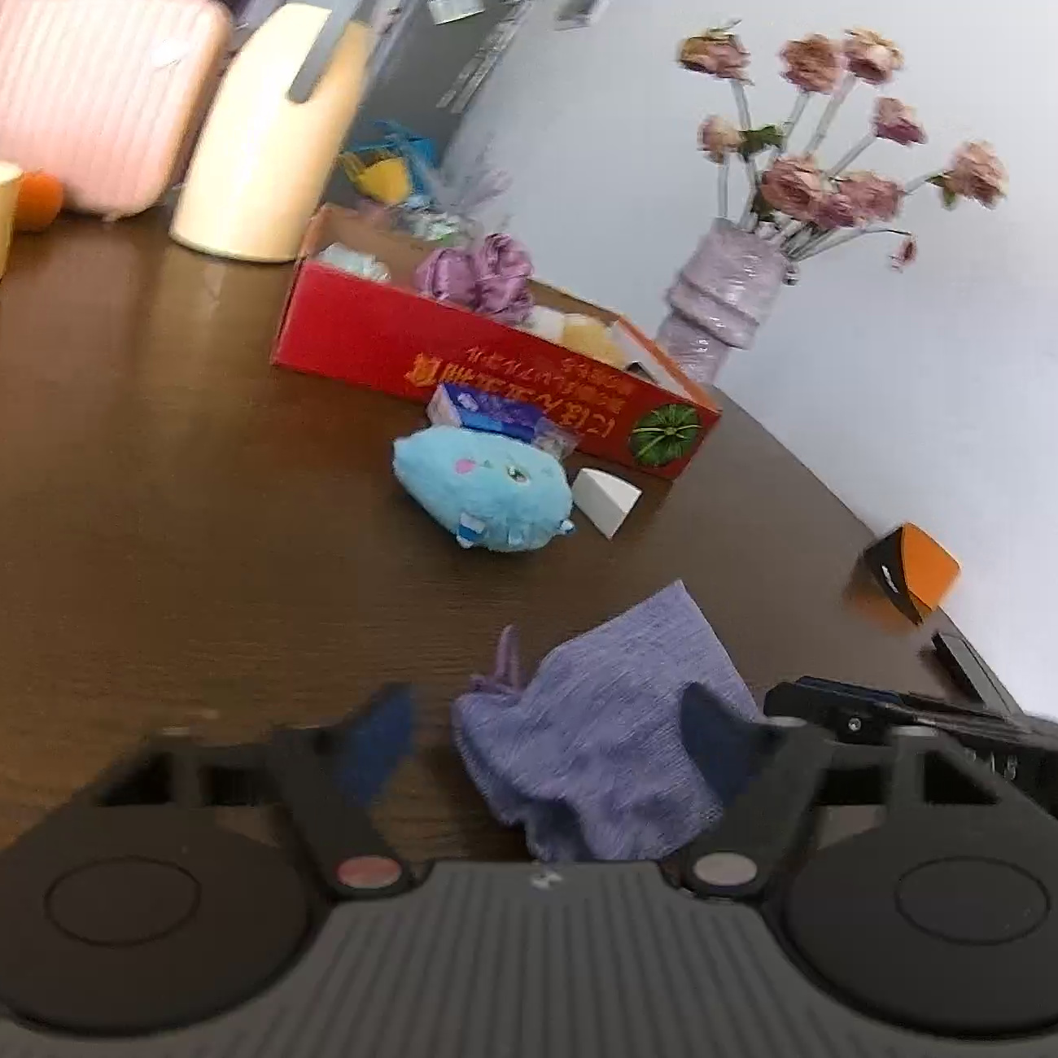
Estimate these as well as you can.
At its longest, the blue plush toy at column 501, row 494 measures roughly 8.7cm.
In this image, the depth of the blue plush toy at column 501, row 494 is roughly 27.4cm.
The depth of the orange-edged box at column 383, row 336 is 34.5cm.
